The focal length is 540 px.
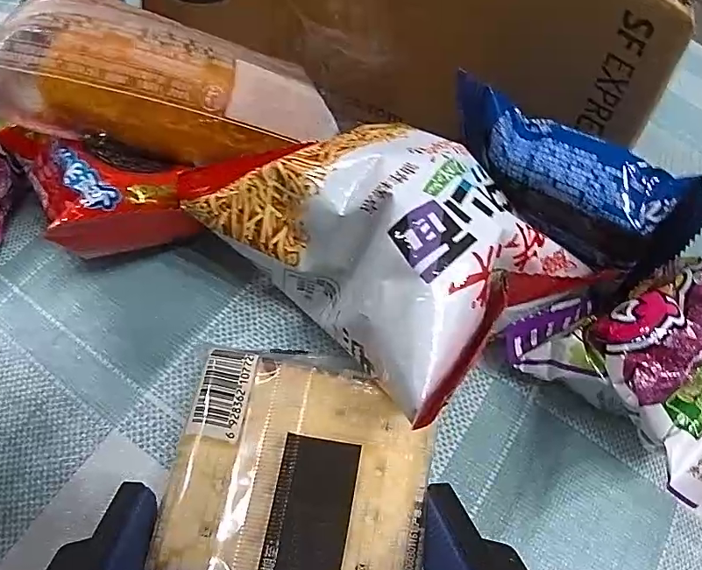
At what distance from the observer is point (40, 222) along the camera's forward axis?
166mm

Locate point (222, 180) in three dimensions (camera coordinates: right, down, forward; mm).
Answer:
(-33, -28, 138)

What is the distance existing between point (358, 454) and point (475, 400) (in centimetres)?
4.6

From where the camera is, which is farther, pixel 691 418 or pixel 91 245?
pixel 91 245

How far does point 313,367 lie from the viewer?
130 mm

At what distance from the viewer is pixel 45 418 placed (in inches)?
4.90

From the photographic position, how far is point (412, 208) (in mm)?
118

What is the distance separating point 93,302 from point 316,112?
9.0 centimetres

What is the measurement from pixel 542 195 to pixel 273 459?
0.310 feet

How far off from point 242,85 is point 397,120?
0.06m

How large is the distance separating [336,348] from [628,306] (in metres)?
0.08

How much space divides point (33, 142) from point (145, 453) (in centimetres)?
10.3

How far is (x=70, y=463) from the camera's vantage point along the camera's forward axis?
4.66 inches

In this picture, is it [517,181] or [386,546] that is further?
[517,181]

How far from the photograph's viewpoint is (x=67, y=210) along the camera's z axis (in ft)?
0.42

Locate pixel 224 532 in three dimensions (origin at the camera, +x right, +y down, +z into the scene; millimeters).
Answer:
(-26, 51, 101)

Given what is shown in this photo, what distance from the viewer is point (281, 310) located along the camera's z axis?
0.16 metres

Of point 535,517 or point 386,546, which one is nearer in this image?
point 386,546

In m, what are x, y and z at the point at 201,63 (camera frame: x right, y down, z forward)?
(-0.040, -0.064, 0.140)

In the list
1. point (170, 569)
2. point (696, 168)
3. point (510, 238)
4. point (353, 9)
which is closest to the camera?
point (170, 569)

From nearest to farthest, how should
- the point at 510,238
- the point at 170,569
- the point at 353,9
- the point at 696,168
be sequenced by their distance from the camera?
the point at 170,569 < the point at 510,238 < the point at 353,9 < the point at 696,168

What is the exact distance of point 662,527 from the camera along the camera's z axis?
0.13 metres

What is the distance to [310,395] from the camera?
0.406 feet
